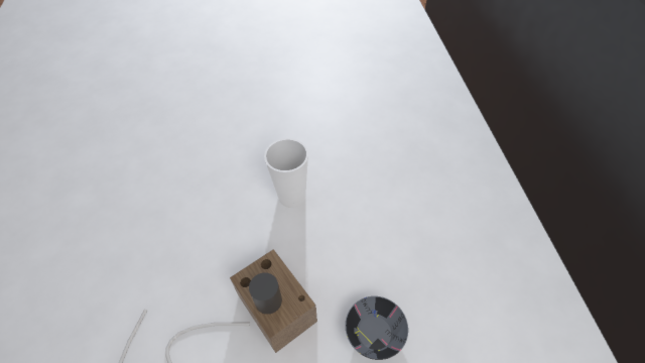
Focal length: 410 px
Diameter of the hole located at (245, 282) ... 0.014 meters
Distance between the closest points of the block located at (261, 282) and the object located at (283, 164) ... 0.106 meters
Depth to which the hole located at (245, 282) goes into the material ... 0.018 meters
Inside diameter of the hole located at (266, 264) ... 0.015 meters
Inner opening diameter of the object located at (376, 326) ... 0.081 meters
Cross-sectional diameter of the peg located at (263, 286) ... 0.035 meters
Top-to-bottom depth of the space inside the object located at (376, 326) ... 0.028 meters
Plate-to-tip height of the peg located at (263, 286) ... 0.048 meters
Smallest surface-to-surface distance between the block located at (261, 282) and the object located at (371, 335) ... 0.039 meters
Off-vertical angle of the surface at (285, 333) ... 1°
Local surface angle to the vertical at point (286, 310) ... 89°
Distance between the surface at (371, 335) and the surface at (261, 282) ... 0.179 meters
